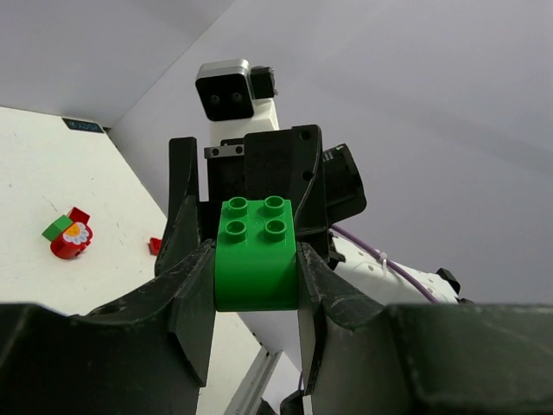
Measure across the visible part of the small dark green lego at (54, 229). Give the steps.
Actual size ≈ 4.4 cm
Endpoints: (45, 237), (68, 218)
Apparent size = √((68 − 45)² + (237 − 218)²) = 30 px
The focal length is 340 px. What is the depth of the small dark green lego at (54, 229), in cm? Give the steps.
Distance from the camera = focal length × actual size / apparent size = 340 × 4.4 / 30 = 49.9 cm
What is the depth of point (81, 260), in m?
0.560
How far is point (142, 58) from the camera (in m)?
0.766
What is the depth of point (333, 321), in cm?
6.4
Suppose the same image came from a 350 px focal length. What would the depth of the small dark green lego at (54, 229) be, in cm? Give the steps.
Distance from the camera = focal length × actual size / apparent size = 350 × 4.4 / 30 = 51.3 cm
